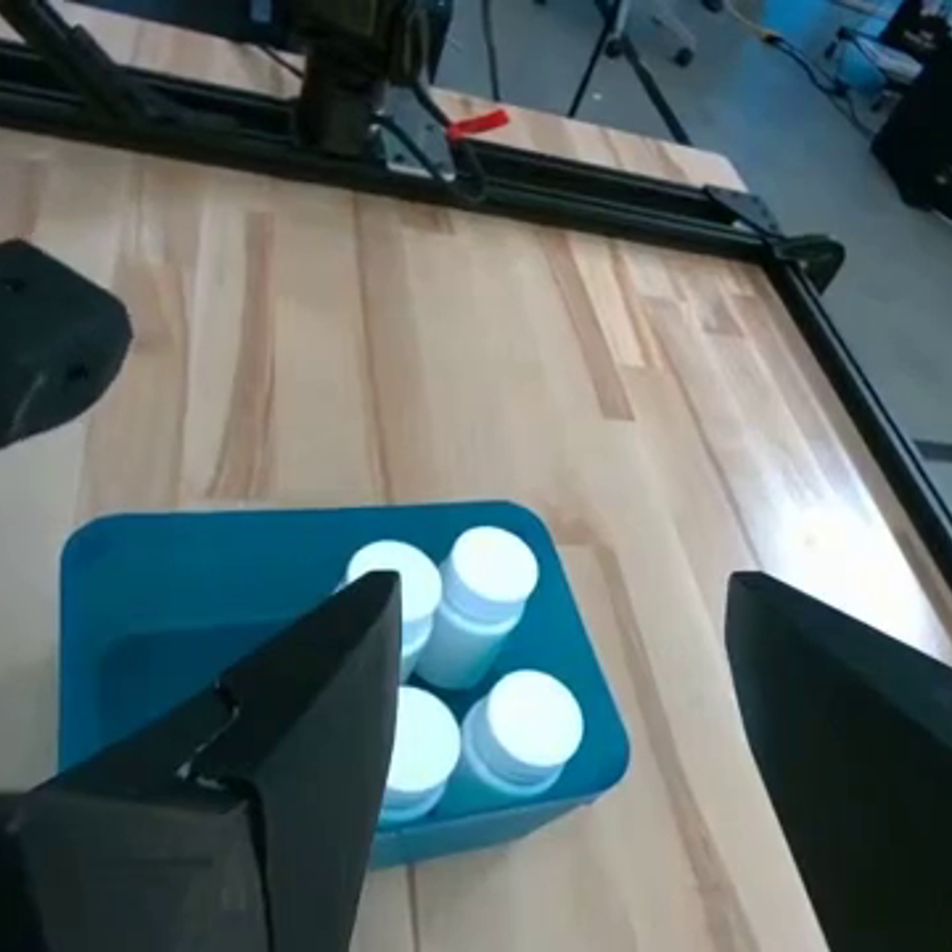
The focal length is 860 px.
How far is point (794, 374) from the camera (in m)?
0.631
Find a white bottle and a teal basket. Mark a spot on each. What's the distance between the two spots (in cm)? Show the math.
White bottle: at (493, 564), depth ≈ 33.4 cm
Teal basket: at (186, 583), depth ≈ 33.5 cm
Gap across the image ≈ 12.0 cm
Depth gap = 33.5 - 33.4 = 0.1 cm
Distance = √(gap across the image² + depth gap²) = √(12.0² + 0.1²) = 12.0 cm
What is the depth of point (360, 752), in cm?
8.3
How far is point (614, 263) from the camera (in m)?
0.651
